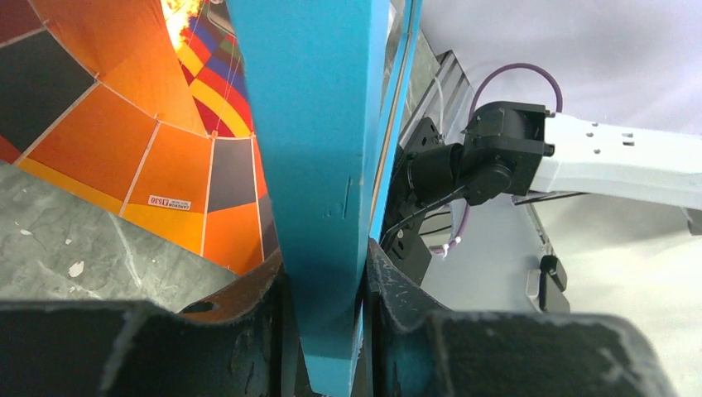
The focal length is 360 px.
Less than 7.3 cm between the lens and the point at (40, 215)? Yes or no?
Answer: No
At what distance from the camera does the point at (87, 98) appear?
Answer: Roughly 19.8 cm.
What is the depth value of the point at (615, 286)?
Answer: Maybe 94.9 cm.
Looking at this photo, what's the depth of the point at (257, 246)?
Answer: The depth is 26.1 cm.
